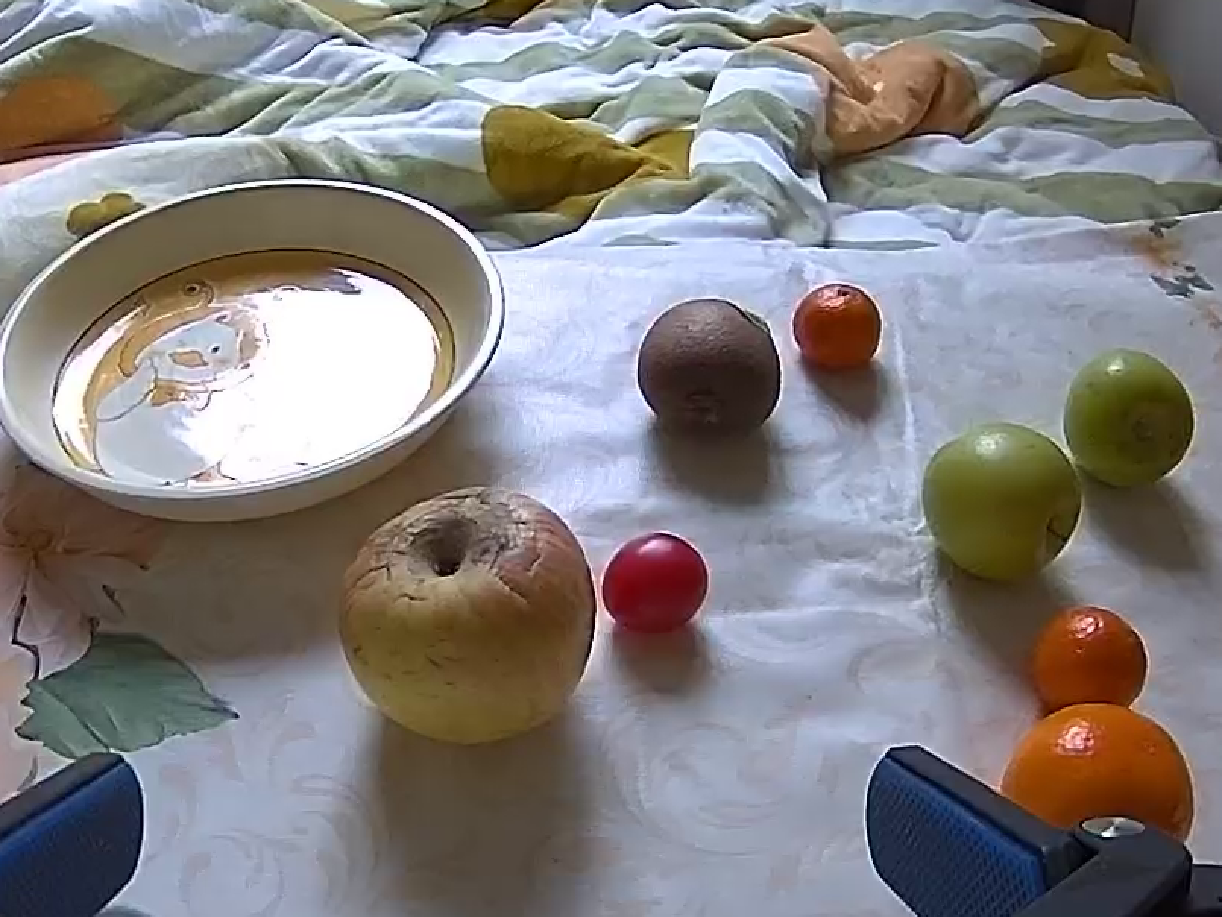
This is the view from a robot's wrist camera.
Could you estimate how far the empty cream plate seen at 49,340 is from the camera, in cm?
Somewhere near 42.6 cm.

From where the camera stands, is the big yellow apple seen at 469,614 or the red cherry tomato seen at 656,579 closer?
Should be the big yellow apple.

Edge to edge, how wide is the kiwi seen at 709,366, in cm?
Around 5.1 cm, I'd say.

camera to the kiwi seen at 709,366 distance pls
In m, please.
That's 0.387 m.

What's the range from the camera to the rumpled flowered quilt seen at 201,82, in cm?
The camera is 94.7 cm from the rumpled flowered quilt seen at 201,82.

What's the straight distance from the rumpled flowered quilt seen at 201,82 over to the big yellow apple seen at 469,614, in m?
Looks like 0.823 m.

